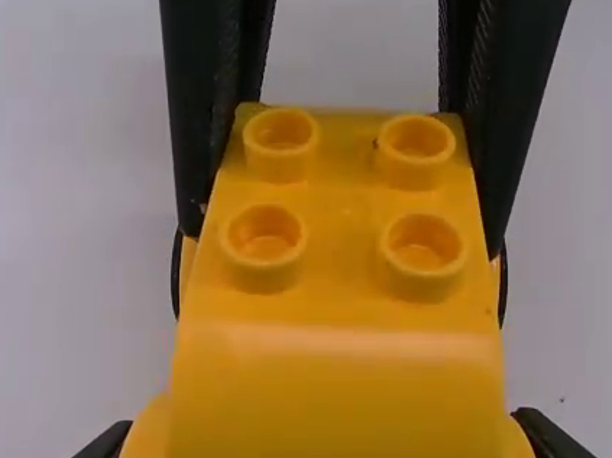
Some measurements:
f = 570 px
1. Nearer to camera: the point at column 67, row 189, or the point at column 541, row 437?
The point at column 541, row 437 is in front.
2. Tell me: the point at column 107, row 396 or the point at column 271, row 233, which is nearer the camera?
Looks like the point at column 271, row 233.
3. How long would a straight line from the point at column 428, row 168 to the point at column 541, row 437 be (centimetres)?
Around 4.0 cm.
4. Depth of the point at column 428, row 168 from the viewer (centimetres)?
6.7 cm or so.
5. Please tell me the depth of the point at column 421, row 278 as seen from the camera. (Unit: centimetres)
That's 5.7 cm.
